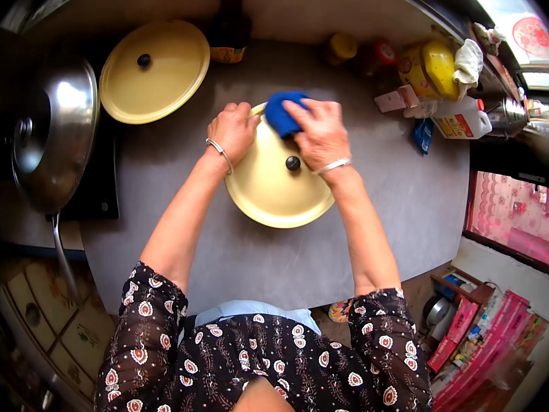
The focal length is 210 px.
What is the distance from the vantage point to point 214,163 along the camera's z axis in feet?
0.95

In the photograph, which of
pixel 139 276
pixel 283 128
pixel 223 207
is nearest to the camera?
pixel 139 276

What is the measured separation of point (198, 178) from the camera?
281 millimetres

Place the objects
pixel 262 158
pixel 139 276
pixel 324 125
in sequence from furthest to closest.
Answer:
1. pixel 262 158
2. pixel 324 125
3. pixel 139 276

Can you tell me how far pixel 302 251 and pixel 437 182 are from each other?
0.57 m

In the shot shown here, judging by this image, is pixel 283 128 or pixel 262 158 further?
pixel 262 158

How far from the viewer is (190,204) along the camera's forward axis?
0.27 meters

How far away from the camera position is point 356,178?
0.30 m

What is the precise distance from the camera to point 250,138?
314 mm

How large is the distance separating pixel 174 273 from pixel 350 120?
21.59 inches

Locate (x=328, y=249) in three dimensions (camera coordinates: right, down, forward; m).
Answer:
(0.151, 0.122, 0.571)

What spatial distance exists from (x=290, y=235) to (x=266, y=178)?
0.726ft

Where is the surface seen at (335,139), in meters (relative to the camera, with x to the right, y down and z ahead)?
(0.088, -0.097, 0.289)

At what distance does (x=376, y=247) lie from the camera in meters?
0.29

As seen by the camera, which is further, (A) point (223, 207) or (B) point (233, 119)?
(A) point (223, 207)

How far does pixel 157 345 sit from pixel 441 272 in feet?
9.50

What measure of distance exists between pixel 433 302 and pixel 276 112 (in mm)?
3012

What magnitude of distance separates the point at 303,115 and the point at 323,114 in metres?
0.03

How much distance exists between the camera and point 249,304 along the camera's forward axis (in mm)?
448

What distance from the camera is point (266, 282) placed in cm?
54.3

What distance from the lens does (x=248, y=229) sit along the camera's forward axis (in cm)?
50.5

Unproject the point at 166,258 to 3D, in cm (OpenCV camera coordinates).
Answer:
(-14.1, 6.9, 24.7)

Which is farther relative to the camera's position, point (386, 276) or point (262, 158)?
point (262, 158)
